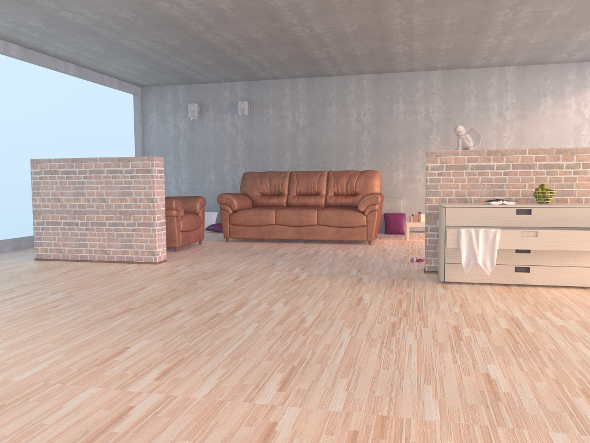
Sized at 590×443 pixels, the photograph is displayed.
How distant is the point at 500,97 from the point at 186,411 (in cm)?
718

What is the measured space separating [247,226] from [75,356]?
4505 millimetres

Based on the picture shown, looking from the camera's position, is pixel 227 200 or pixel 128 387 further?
pixel 227 200

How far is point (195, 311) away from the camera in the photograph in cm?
317

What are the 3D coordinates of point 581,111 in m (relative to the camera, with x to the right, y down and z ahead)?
(4.11, -1.58, 7.34)

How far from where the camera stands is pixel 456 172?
4321 mm

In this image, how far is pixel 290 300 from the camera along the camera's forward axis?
3443 mm

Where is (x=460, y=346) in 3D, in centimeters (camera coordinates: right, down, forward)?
(80, 60, 246)

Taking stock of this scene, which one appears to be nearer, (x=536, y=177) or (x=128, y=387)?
(x=128, y=387)

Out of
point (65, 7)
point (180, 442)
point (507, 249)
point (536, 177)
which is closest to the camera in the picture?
point (180, 442)

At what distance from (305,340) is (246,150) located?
6298mm

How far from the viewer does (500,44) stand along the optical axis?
628cm

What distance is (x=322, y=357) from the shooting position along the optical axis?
7.60 feet

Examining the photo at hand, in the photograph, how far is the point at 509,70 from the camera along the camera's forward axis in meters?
7.52

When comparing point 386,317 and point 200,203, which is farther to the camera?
point 200,203

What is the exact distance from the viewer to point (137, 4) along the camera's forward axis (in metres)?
4.79

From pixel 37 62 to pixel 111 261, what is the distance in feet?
10.2

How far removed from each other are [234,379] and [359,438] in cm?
66

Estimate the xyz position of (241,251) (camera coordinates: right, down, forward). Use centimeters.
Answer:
(-63, 35, 596)

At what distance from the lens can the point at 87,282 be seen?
13.6 feet

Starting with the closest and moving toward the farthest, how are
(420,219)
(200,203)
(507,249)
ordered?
(507,249) → (200,203) → (420,219)

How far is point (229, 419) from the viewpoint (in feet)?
5.66

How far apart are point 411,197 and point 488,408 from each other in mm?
6377
